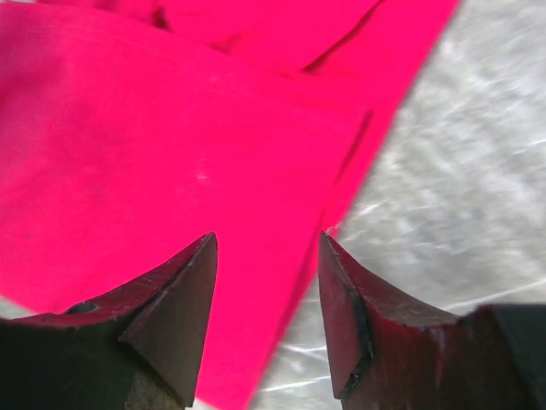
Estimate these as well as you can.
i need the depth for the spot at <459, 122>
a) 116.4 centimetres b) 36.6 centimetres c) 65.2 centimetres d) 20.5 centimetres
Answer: d) 20.5 centimetres
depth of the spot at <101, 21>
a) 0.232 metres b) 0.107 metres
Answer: a) 0.232 metres
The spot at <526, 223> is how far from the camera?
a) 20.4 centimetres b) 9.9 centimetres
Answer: a) 20.4 centimetres
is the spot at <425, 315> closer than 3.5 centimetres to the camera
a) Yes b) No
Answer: b) No
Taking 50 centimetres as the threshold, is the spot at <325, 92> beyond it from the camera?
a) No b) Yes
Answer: a) No
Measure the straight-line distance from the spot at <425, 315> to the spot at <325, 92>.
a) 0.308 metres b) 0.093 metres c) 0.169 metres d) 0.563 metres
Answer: c) 0.169 metres
